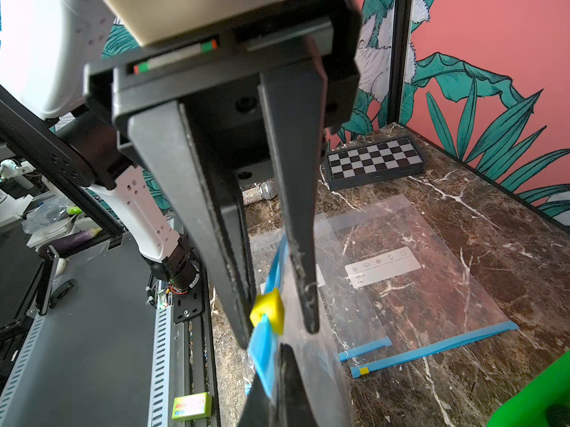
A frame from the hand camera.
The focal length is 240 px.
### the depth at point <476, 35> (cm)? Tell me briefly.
In this image, the depth of point <476, 35> is roughly 54 centimetres.

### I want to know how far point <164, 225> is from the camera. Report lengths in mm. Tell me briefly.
From the lens, point <164, 225> is about 465 millimetres away.

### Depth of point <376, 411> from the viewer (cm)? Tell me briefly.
The camera sees point <376, 411> at a depth of 36 centimetres.

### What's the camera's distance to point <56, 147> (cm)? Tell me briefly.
Along the camera's viewing axis, point <56, 147> is 26 centimetres out.

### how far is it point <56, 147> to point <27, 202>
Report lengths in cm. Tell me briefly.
Going straight from point <56, 147> to point <27, 202> covers 115 centimetres.

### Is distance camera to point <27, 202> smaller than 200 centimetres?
Yes.

